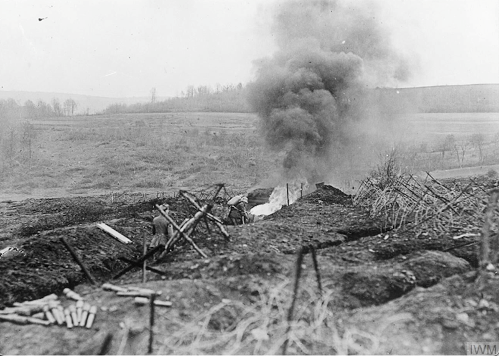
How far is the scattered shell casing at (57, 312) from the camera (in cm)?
489.5
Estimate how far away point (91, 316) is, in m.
4.734
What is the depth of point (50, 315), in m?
4.855
